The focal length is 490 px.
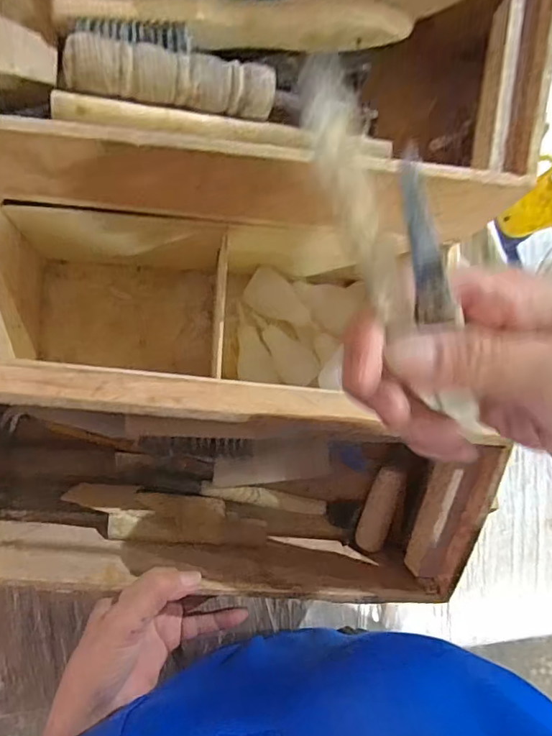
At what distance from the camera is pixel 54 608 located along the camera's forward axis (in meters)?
0.39

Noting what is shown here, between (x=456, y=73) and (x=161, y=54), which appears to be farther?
(x=456, y=73)

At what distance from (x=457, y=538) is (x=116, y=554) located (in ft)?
0.71

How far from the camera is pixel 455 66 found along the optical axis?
0.37 m

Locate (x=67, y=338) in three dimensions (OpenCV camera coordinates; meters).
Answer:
(-0.182, -0.019, 0.423)

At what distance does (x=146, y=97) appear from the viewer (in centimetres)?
30.7

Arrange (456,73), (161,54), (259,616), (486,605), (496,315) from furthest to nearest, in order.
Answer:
(486,605) → (259,616) → (456,73) → (161,54) → (496,315)

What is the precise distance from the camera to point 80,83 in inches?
11.56

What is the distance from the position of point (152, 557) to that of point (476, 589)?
326 millimetres

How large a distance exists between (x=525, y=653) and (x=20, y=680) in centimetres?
135.8

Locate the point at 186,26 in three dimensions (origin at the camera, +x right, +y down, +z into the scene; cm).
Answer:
(-5.4, -17.9, 32.2)

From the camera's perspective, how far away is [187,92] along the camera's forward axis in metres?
0.31

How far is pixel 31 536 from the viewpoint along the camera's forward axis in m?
0.29

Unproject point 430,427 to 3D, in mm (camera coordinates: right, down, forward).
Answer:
(59, 28, 204)

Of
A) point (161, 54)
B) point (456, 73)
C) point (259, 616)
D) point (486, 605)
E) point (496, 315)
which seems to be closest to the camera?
point (496, 315)

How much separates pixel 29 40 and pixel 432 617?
0.52 meters

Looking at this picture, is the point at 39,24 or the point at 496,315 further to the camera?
the point at 39,24

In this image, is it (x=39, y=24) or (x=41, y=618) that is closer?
(x=39, y=24)

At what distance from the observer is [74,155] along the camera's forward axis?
0.944 ft

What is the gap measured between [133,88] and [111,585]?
0.28 meters

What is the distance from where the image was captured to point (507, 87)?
0.32m

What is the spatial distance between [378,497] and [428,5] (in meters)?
0.29

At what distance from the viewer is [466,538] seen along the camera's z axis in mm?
309
